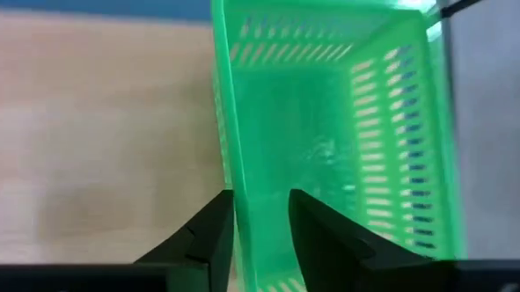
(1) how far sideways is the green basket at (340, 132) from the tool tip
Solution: 2.1 inches to the right, more or less.
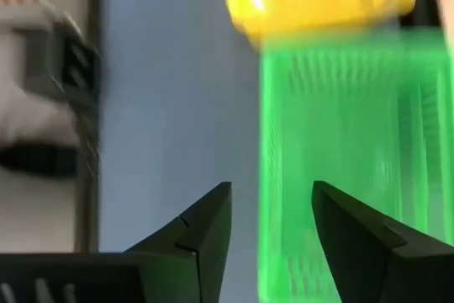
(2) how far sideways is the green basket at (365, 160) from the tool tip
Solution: 2.8 inches to the right, more or less.
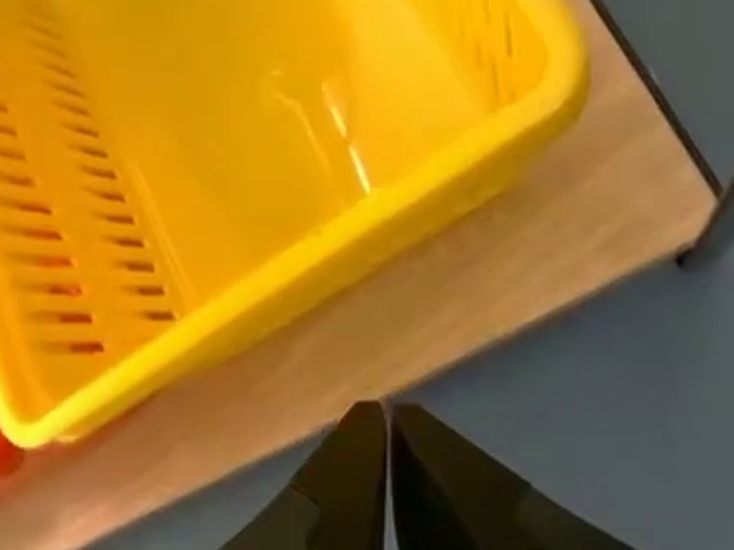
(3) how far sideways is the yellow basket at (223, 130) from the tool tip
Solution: 1.5 inches to the left, more or less.
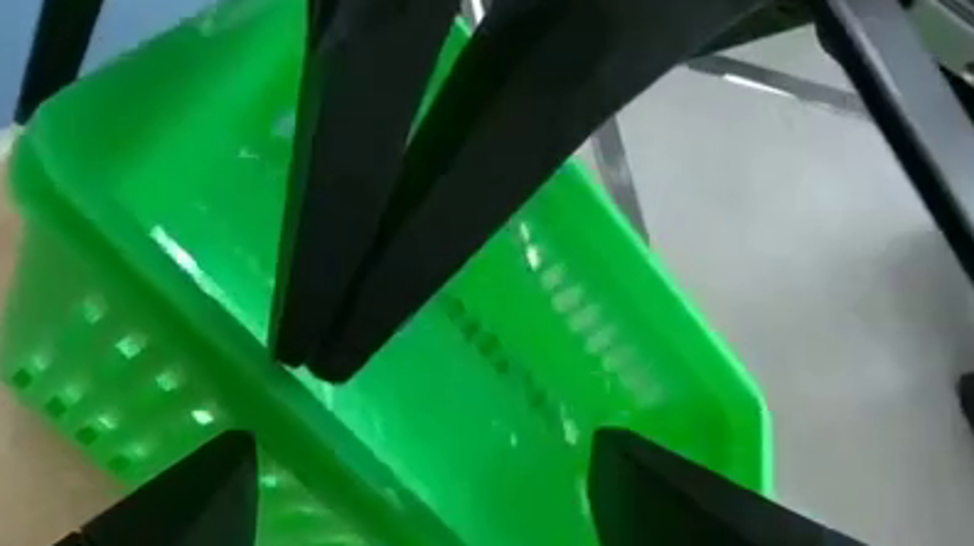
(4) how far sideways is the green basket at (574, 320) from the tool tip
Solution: 1.9 inches to the right, more or less.
